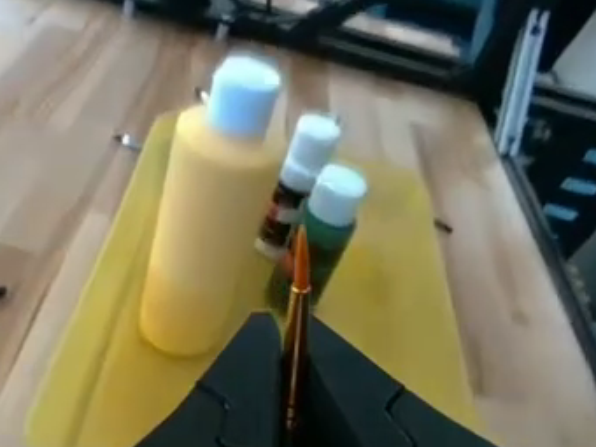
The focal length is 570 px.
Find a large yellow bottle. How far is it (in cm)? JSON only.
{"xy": [225, 163], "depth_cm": 22.8}
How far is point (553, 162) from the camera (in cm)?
69.2
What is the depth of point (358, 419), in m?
0.066
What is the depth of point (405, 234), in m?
0.450
